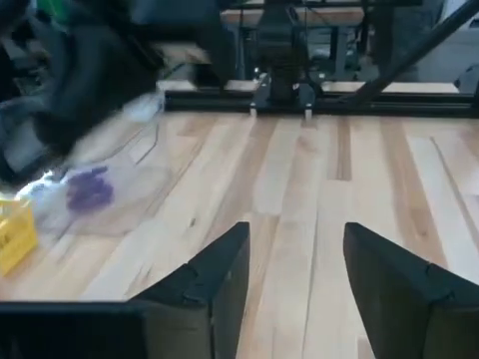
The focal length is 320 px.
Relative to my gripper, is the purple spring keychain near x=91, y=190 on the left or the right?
Left
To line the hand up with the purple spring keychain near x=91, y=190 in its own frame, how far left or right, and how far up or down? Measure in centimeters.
Left 25.8 cm; down 10.8 cm
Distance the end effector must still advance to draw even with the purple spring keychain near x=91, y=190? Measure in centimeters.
31.7 cm
